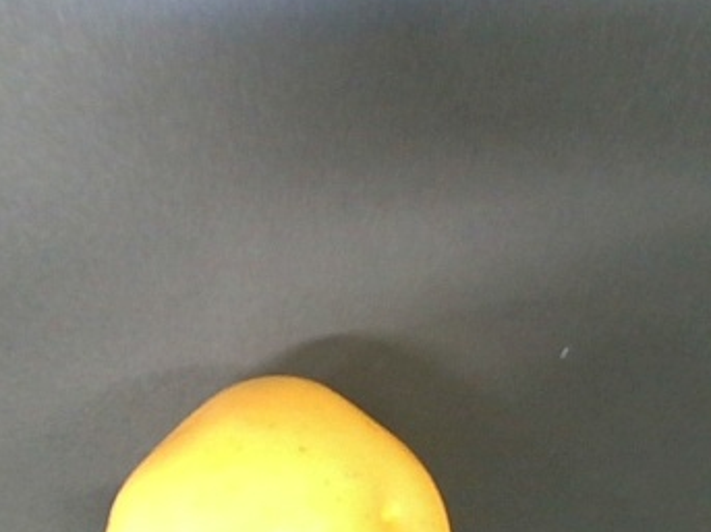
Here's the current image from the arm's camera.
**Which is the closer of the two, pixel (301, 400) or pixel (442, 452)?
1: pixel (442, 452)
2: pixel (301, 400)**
2

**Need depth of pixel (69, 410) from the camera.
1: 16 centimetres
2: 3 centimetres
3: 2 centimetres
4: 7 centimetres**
1

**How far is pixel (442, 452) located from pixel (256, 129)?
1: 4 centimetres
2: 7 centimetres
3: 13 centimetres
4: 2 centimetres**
2

